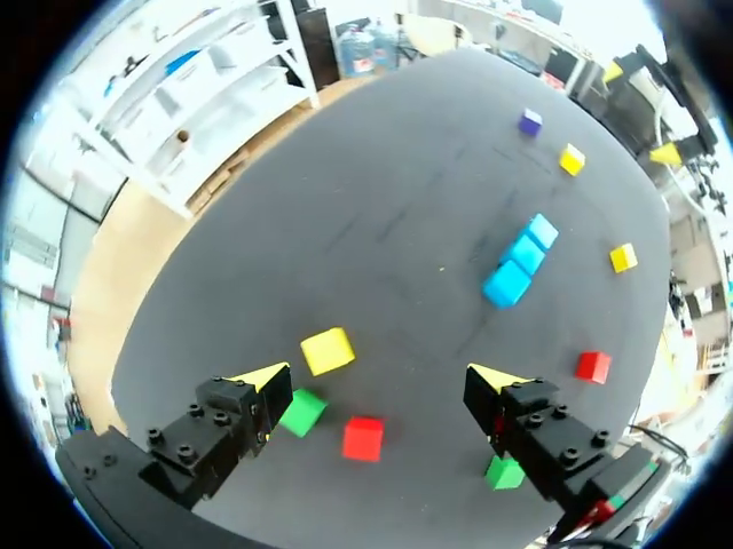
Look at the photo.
What is the direct line distance between the spot at x=572, y=343 and the spot at x=175, y=262 (centimeters)? No need to be exact. Answer: 51 centimeters.
Which lies at the greater depth: the spot at x=387, y=187 or the spot at x=388, y=391? Answer: The spot at x=387, y=187.
For this image, determine the depth of the spot at x=396, y=313. Report lengths in centimeters. No need to be exact. Answer: 22 centimeters.
